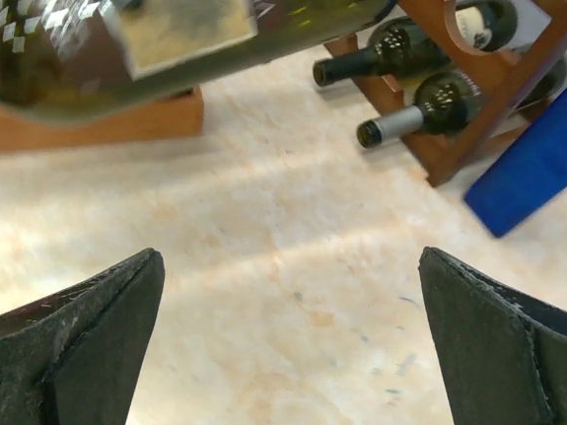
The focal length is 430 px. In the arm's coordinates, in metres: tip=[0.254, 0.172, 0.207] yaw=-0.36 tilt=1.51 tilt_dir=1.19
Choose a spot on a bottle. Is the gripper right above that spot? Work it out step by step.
Bottle: at (400, 53)
Going straight down, the gripper lands at: (221, 386)
Error right in the image: about 0.160 m
Error up in the image: about 0.359 m
Image right, in the arm's axes = (cos(yaw), sin(yaw)) = (cos(-0.36), sin(-0.36)) = (0.936, -0.352)
Image up, in the arm's axes = (-sin(yaw), cos(yaw)) = (0.352, 0.936)
Move = error right * image right + error up * image up = 0.160 * (0.936, -0.352) + 0.359 * (0.352, 0.936) = (0.276, 0.280) m
Target = tip + move = (0.254, 0.172) + (0.276, 0.280) = (0.530, 0.452) m
Length of the move = sqrt(0.276^2 + 0.280^2) = 0.393 m
Lined up (within 0.02 m)? 0.393 >= 0.02, so no
